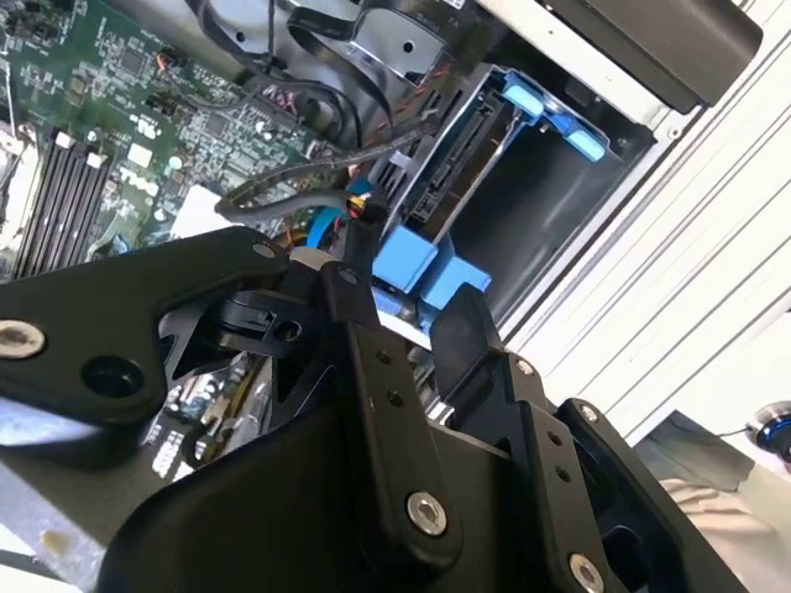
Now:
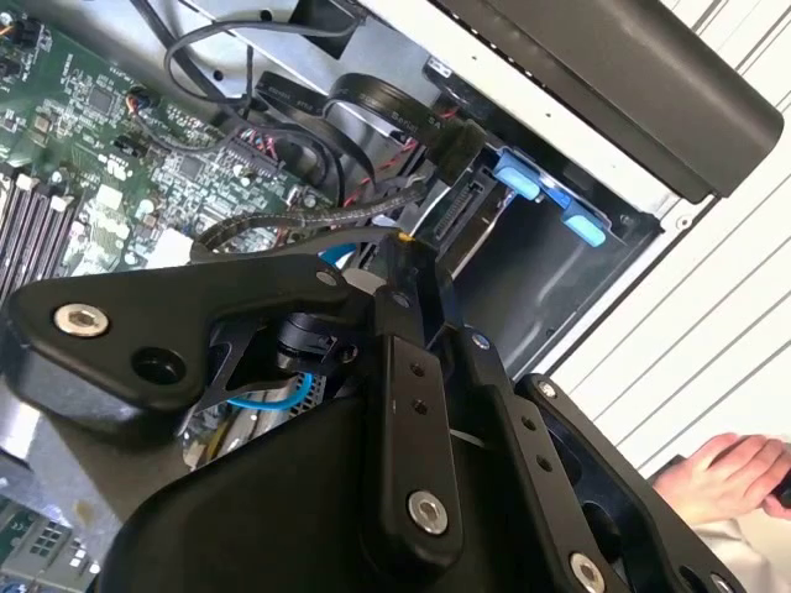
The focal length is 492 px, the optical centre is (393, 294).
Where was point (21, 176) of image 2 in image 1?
[60, 134]
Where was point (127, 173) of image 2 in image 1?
[157, 132]
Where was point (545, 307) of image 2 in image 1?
[551, 231]
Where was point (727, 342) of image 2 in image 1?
[727, 290]
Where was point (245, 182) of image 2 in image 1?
[267, 137]
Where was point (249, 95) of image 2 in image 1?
[270, 53]
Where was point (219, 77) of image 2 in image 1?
[241, 38]
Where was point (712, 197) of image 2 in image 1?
[700, 107]
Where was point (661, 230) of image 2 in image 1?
[654, 140]
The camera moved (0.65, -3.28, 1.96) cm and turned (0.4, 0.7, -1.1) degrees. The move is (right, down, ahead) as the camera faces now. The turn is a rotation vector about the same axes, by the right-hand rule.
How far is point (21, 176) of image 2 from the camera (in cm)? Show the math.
In image 1: (60, 134)
Lens distortion: small
Without the rotation = (60, 134) rotated by (-0.4, -0.7, 1.1) degrees = (55, 130)
Shift in y = 130 - 176 = -46 px
Pixels from centre = 130 - 294 = -164 px
Depth = (focal length × move down - pixels from centre × move ahead) / shift = (492 × (-3.28) - (-164) × 1.96) / (-46) = (-1613.76 - (-321.44)) / (-46) = -1292.32 / (-46) = 28.1 cm
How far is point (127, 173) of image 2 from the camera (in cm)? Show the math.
In image 1: (157, 132)
Lens distortion: small
Without the rotation = (157, 132) rotated by (-0.4, -0.7, 1.1) degrees = (153, 130)
Shift in y = 130 - 173 = -43 px
Pixels from centre = 130 - 294 = -164 px
Depth = (focal length × move down - pixels from centre × move ahead) / shift = (492 × (-3.28) - (-164) × 1.96) / (-43) = (-1613.76 - (-321.44)) / (-43) = -1292.32 / (-43) = 30.1 cm
